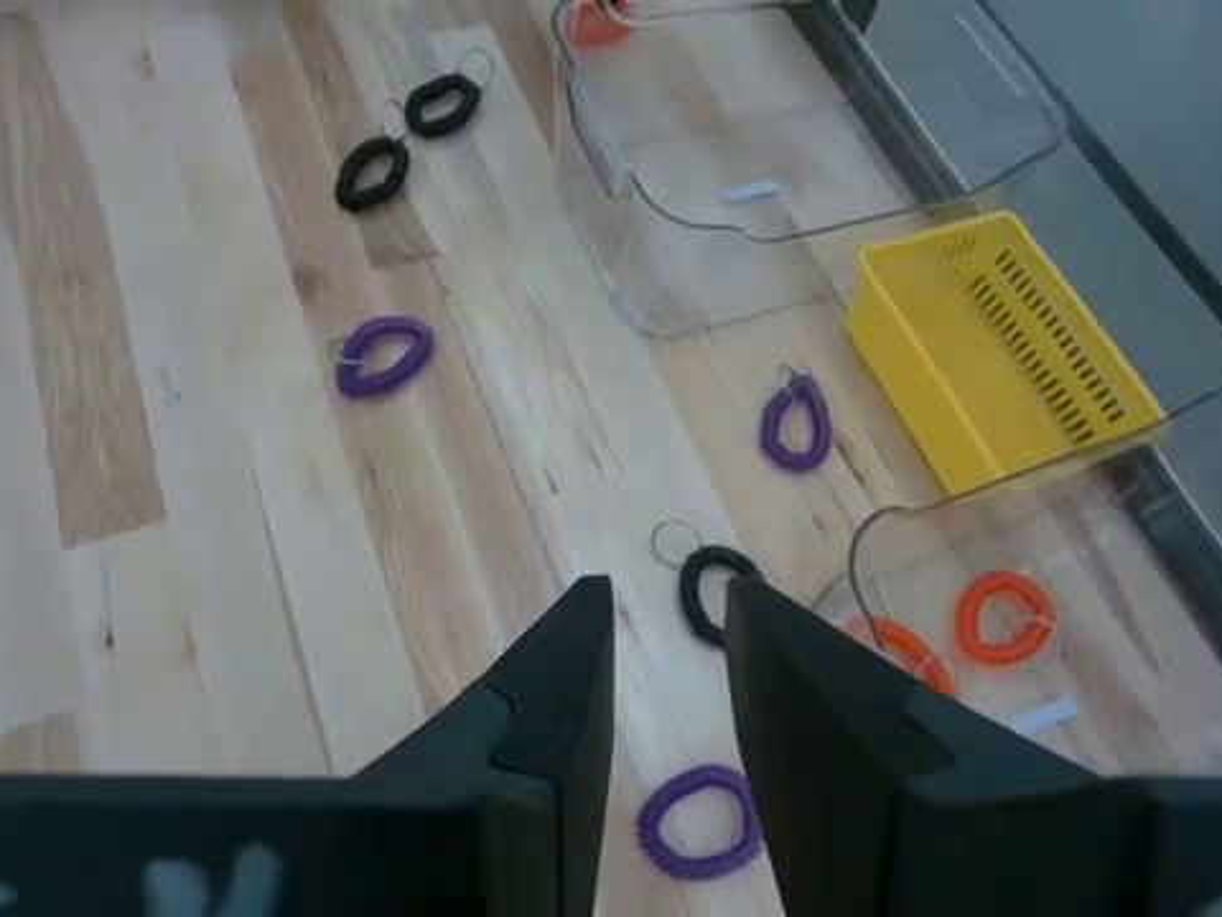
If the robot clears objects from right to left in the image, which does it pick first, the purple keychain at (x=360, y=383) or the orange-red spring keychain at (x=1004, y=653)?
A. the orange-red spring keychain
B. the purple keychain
A
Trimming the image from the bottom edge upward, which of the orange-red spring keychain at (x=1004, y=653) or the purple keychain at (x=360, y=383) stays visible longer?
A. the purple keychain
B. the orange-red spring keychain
A
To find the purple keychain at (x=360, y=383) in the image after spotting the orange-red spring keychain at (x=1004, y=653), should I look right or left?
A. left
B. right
A
